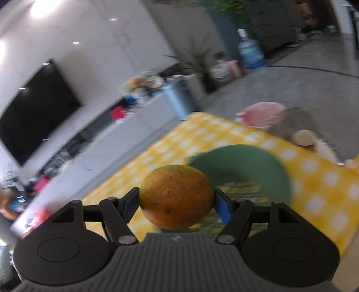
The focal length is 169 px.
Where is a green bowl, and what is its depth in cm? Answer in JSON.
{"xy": [245, 164], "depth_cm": 27.1}
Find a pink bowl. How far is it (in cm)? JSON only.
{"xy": [261, 116], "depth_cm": 78.4}
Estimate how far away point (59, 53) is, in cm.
126.5
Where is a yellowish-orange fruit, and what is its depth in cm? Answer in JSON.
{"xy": [176, 199], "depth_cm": 10.6}
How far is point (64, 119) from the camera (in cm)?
151.8
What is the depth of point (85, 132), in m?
1.75
